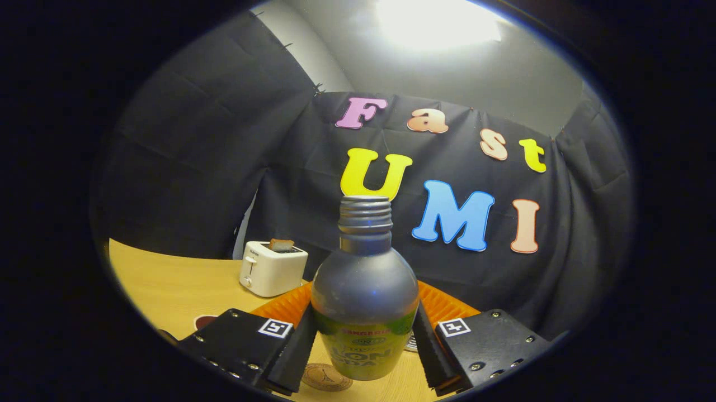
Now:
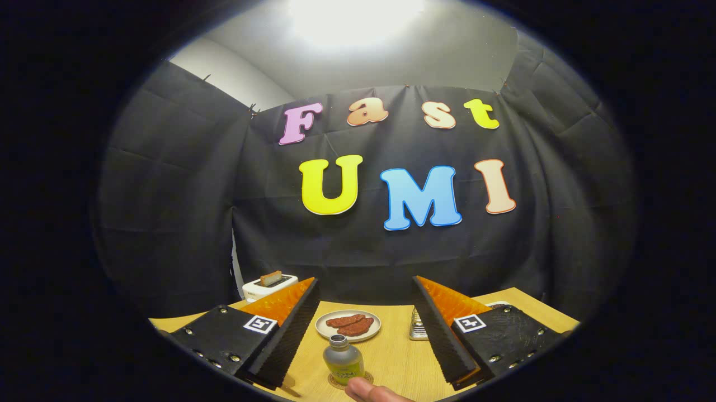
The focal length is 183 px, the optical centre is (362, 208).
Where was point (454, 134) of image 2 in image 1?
[503, 166]
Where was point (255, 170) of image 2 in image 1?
[303, 142]
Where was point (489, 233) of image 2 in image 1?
[505, 268]
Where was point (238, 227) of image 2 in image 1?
[264, 189]
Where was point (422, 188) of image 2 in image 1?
[459, 208]
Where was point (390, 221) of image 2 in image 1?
[419, 229]
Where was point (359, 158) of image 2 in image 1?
[409, 161]
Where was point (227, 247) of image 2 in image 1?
[244, 204]
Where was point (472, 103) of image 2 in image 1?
[527, 142]
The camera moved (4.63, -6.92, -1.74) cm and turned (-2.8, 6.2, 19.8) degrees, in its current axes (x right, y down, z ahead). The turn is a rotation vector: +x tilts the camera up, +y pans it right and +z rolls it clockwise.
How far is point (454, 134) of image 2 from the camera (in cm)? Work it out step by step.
Match in image 1: (503, 166)
Lens distortion: too large to triangulate
Depth ~ 76.3 cm
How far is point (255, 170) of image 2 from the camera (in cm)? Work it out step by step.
Match in image 1: (303, 142)
Lens distortion: too large to triangulate
Depth ~ 92.0 cm
